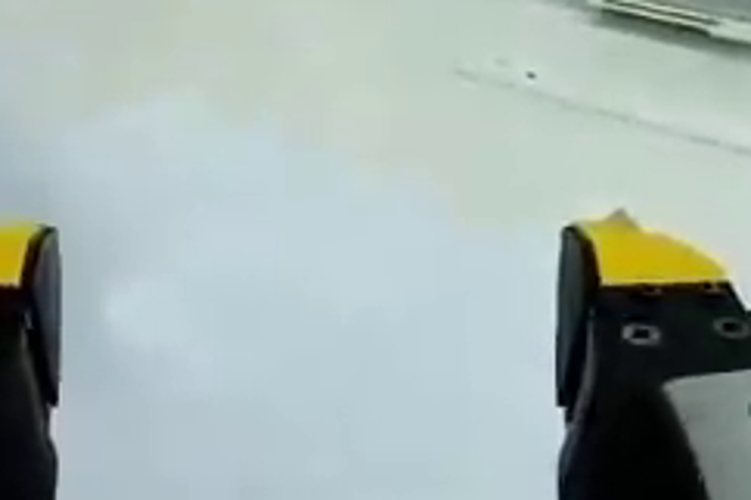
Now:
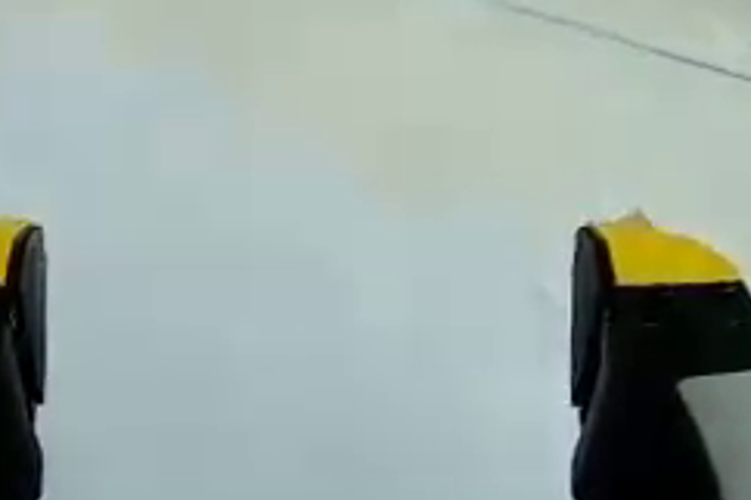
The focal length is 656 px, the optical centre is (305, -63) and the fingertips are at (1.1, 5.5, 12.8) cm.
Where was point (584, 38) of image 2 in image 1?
[581, 117]
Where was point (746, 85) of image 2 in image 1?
[720, 151]
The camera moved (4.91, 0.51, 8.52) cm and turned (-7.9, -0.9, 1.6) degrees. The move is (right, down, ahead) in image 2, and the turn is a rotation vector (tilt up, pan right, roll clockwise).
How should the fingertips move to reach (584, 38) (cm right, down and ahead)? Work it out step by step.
In image 1: (581, 117)
Lens distortion: too large to triangulate
Estimated depth ≈ 32.7 cm
Right of the camera ≈ 15.0 cm
Down from the camera ≈ 5.4 cm
Offset = (right, down, depth) - fingertips = (15.0, 5.4, 32.7) - (1.1, 5.5, 12.8) = (13.9, -0.1, 19.9) cm
Between the fingers? no
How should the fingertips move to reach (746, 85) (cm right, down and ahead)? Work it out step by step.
In image 1: (720, 151)
Lens distortion: too large to triangulate
Estimated depth ≈ 26.8 cm
Right of the camera ≈ 22.0 cm
Down from the camera ≈ 7.4 cm
Offset = (right, down, depth) - fingertips = (22.0, 7.4, 26.8) - (1.1, 5.5, 12.8) = (20.9, 1.9, 14.0) cm
Between the fingers? no
